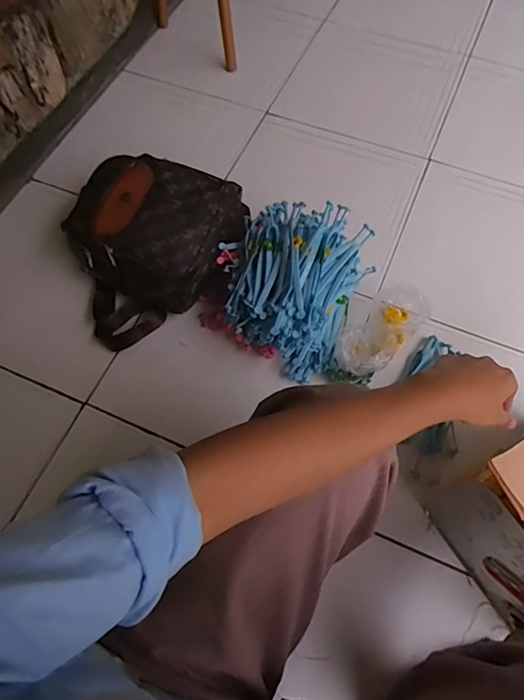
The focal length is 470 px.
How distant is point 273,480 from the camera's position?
12.61 inches

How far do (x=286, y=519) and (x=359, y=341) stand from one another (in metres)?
0.498

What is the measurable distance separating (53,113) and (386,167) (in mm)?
720

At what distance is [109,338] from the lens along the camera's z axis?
83.0 cm

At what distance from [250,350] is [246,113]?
611mm

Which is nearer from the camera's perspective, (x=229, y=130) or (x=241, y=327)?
(x=241, y=327)

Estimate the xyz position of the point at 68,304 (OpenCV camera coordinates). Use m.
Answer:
(-0.412, -0.096, 1.005)

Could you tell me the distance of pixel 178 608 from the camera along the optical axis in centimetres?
40.1

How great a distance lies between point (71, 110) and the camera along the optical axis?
1030 mm

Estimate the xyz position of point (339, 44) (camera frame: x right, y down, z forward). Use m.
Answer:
(0.197, -0.778, 1.205)

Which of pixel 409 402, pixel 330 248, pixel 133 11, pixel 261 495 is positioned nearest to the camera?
pixel 261 495

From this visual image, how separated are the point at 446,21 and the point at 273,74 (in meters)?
0.508

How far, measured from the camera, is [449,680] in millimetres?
363

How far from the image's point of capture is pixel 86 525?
9.76 inches

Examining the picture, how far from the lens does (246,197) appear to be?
96.9 centimetres

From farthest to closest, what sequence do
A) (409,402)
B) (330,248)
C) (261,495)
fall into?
(330,248), (409,402), (261,495)

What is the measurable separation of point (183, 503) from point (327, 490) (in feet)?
0.463

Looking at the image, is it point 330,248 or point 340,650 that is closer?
point 340,650

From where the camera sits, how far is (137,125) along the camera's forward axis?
106.3cm

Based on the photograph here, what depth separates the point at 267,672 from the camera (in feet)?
1.415

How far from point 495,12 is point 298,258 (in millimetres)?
1027

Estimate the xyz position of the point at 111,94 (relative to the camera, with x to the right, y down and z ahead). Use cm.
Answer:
(-34.5, -58.5, 108.5)

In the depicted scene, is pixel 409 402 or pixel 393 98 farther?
pixel 393 98
